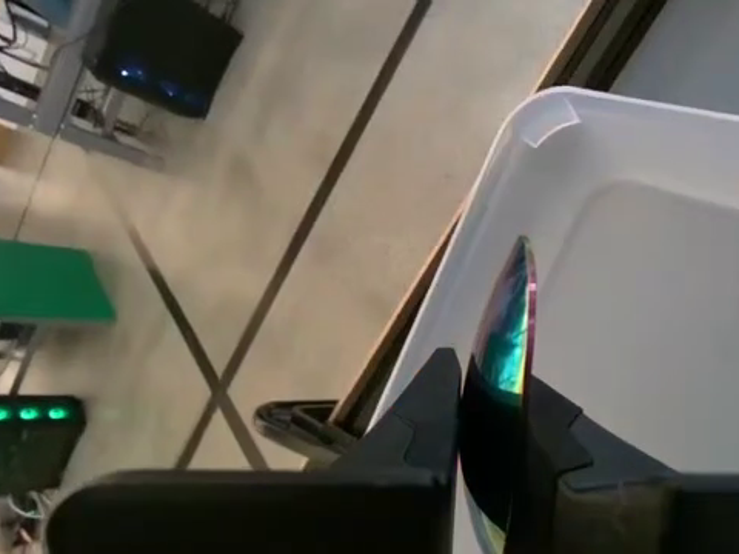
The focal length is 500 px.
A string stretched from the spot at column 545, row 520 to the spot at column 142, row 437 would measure 2.5 m.
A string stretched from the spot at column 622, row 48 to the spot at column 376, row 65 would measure 1.6 m.
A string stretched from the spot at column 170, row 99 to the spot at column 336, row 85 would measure 1.0 m.
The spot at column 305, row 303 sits 1.7 m from the camera.
